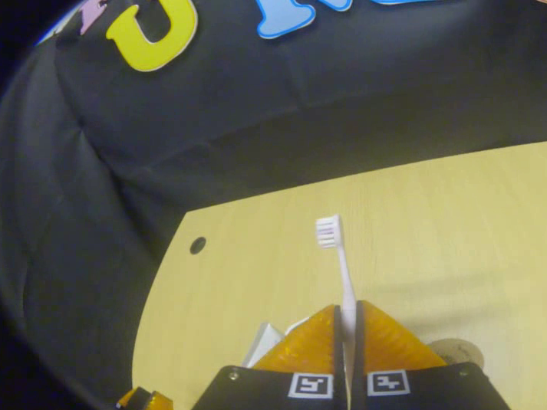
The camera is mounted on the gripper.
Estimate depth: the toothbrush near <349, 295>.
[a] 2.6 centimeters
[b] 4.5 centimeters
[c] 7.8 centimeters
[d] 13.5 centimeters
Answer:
[d] 13.5 centimeters
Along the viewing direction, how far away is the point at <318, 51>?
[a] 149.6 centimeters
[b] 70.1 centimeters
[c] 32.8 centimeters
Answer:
[c] 32.8 centimeters
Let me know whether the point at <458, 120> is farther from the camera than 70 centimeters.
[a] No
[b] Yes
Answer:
[a] No
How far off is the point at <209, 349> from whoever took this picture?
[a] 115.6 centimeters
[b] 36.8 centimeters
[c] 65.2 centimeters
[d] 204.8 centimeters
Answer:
[b] 36.8 centimeters
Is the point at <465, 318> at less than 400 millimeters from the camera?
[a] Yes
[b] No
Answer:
[a] Yes
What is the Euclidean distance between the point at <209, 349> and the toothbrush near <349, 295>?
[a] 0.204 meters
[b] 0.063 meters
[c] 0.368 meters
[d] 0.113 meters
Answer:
[c] 0.368 meters
